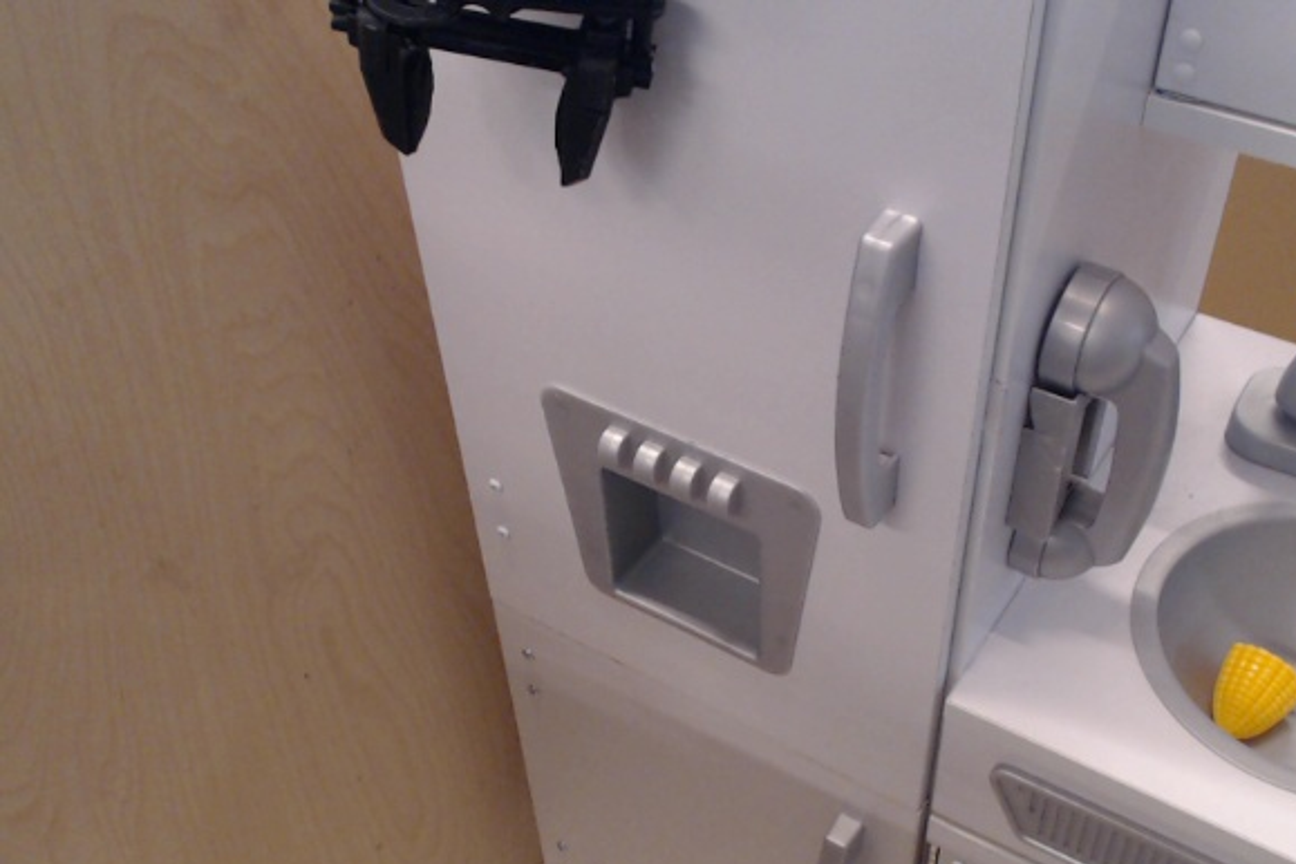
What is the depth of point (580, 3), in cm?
40.9
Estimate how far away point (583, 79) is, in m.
0.420
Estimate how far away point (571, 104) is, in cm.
42.8
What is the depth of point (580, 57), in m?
0.418
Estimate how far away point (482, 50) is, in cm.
42.9
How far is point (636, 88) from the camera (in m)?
0.431
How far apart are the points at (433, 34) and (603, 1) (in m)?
0.057
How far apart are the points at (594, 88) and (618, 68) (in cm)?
1.1
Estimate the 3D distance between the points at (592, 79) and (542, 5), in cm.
2.6
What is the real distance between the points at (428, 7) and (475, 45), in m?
0.019
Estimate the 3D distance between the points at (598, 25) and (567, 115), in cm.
2.9
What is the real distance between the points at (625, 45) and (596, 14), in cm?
2.2
